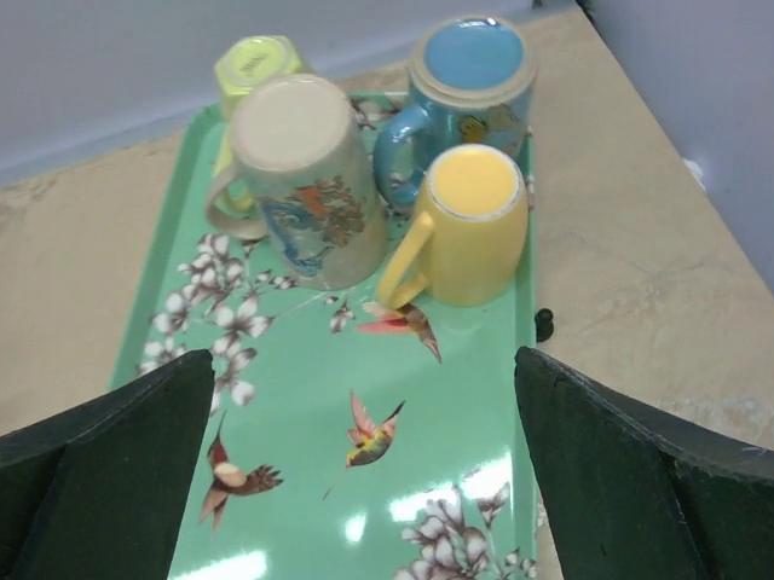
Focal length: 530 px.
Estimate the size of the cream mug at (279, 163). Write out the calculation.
Physical span ≈ 14.8 cm
Endpoints: (257, 89), (317, 288)
Apparent span = √((317 - 257)² + (288 - 89)²) = 208 px
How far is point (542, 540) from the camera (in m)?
0.318
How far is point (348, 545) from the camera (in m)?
0.339
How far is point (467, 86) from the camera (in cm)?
33.0
